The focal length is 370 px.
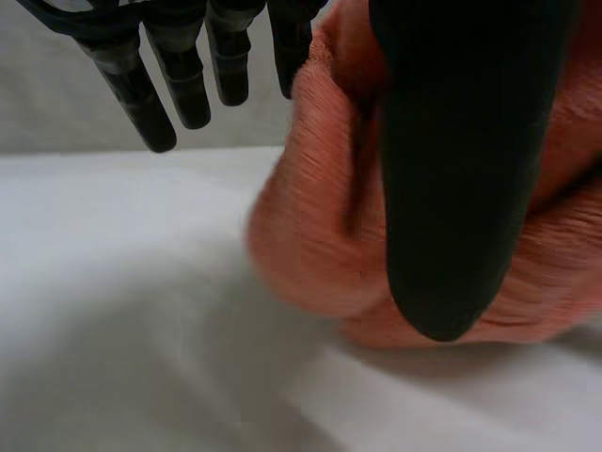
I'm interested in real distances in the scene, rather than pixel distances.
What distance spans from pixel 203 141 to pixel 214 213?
439 millimetres

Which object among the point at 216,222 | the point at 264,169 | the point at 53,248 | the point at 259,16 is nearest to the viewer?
the point at 53,248

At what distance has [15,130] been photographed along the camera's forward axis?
0.512 metres

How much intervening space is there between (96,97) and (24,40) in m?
0.106

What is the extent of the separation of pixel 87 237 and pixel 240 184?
0.696ft

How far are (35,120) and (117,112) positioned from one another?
0.114 meters

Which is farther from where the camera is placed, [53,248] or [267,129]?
[267,129]

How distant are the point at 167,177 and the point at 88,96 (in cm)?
24.1

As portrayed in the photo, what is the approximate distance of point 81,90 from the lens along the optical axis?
21.83 inches

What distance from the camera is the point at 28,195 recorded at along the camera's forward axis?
13.40 inches

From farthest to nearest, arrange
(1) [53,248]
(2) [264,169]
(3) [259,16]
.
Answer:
1. (3) [259,16]
2. (2) [264,169]
3. (1) [53,248]

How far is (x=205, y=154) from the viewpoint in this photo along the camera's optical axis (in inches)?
25.97

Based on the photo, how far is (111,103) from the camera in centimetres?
58.9

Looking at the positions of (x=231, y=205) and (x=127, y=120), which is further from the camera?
(x=127, y=120)

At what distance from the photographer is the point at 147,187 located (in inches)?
15.82

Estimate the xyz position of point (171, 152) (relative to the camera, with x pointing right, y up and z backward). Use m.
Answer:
(-0.237, 0.140, -0.669)

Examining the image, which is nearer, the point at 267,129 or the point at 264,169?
the point at 264,169

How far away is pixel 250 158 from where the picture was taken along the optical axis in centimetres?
64.4

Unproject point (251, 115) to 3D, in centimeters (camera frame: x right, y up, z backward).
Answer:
(-10.8, 24.4, -79.1)

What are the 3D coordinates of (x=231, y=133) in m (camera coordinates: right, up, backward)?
(-0.146, 0.200, -0.769)

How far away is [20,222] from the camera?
0.909 ft

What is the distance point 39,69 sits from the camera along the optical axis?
0.511m

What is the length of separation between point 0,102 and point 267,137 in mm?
480
